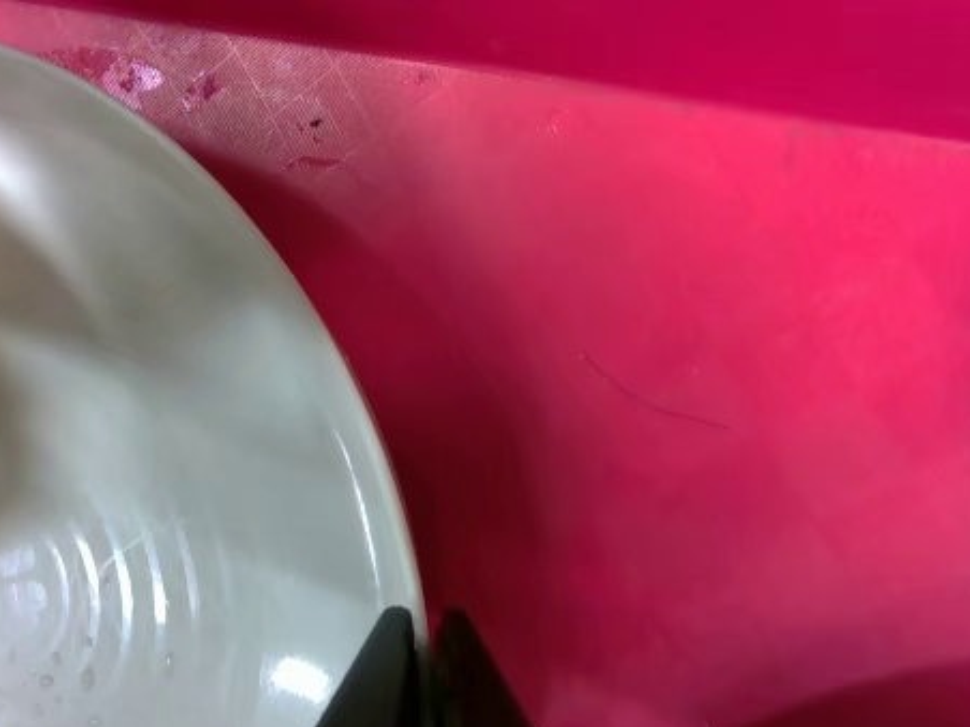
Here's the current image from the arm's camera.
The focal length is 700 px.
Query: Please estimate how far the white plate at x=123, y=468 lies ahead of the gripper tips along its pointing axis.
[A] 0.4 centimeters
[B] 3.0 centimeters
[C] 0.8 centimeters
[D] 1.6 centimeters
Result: [B]
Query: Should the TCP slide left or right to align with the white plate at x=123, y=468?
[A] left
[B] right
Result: [A]
